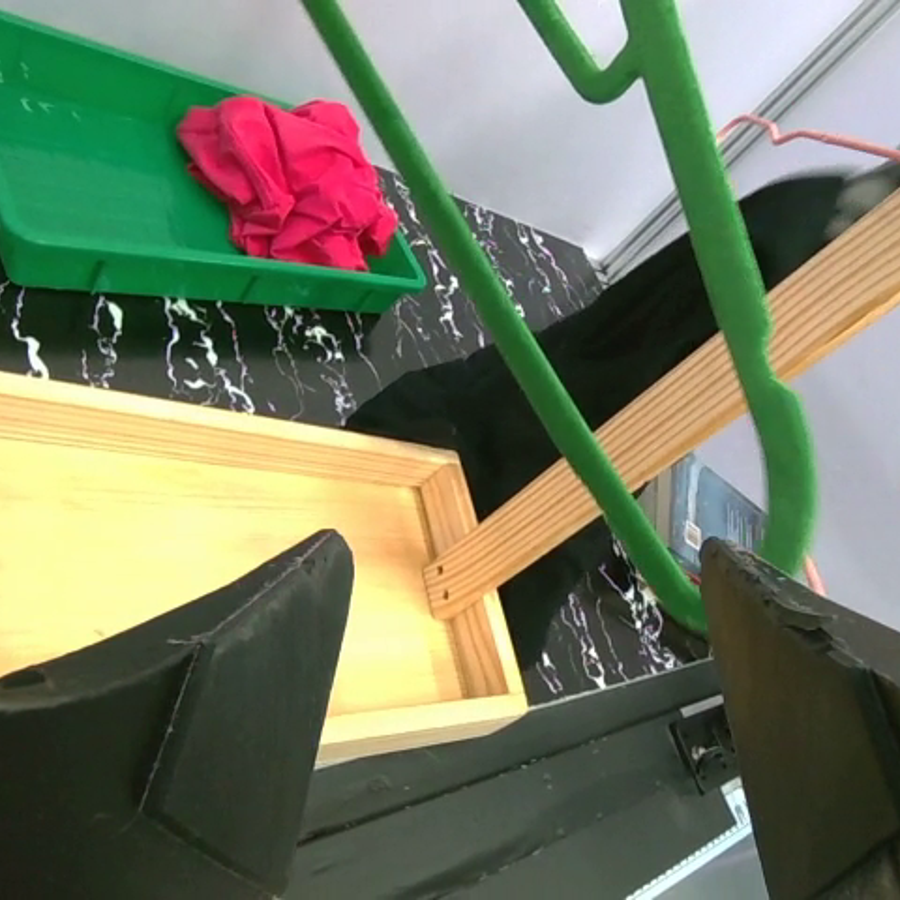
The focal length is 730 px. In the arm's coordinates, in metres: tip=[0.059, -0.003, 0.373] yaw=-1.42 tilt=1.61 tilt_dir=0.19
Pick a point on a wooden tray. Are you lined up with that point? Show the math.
Wooden tray: pixel (100, 507)
Spot straight below the gripper: (74, 887)
Gap right in the picture ≈ -0.071 m (as if seen from straight overhead; perspective puts the point's pixel right of the landing spot)
Gap up in the picture ≈ 0.206 m
Picture right, in the arm's axes = (cos(yaw), sin(yaw)) = (cos(-1.42), sin(-1.42)) = (0.150, -0.989)
Picture up, in the arm's axes = (-sin(yaw), cos(yaw)) = (0.989, 0.150)
Move = gap right × picture right + gap up × picture up = -0.071 × (0.150, -0.989) + 0.206 × (0.989, 0.150) = (0.193, 0.101) m
New position = tip + move = (0.059, -0.003) + (0.193, 0.101) = (0.252, 0.098) m
Length of the move = √(0.193² + 0.101²) = 0.218 m
Lined up (within 0.02 m)? 0.218 ≥ 0.02, so no
